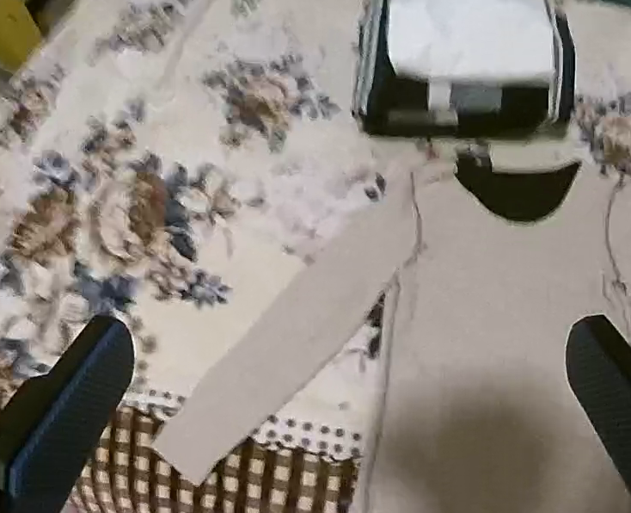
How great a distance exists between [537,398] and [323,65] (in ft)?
1.902

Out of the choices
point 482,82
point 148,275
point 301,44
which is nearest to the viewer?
point 482,82

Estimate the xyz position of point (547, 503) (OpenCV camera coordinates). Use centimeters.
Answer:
(24.1, 27.9, 49.2)

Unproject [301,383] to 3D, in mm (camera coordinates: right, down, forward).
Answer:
(-17, 145, 592)

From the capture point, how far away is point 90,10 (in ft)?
3.204

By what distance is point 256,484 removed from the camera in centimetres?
54.9

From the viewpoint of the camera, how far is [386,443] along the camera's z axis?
55.1 centimetres

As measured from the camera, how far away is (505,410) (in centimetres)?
54.5

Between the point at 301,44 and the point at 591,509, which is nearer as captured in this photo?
the point at 591,509

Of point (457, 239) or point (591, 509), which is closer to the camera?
point (591, 509)

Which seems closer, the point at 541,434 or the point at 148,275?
the point at 541,434

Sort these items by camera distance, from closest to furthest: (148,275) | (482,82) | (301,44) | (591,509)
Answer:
(591,509), (482,82), (148,275), (301,44)

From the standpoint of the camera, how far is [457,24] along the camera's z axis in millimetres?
581

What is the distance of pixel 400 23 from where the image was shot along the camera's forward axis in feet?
1.942

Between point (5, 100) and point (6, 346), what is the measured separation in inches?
20.94

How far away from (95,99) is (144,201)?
0.259 metres

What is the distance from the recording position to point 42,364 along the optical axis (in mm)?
646

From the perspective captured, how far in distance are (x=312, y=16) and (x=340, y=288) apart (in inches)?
19.84

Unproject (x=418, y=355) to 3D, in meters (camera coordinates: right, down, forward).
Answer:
(0.115, 0.114, 0.589)

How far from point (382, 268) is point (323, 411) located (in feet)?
0.611

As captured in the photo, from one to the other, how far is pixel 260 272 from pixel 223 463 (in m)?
0.241

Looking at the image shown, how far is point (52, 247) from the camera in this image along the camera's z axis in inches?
28.48

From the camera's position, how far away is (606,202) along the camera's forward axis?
634 mm
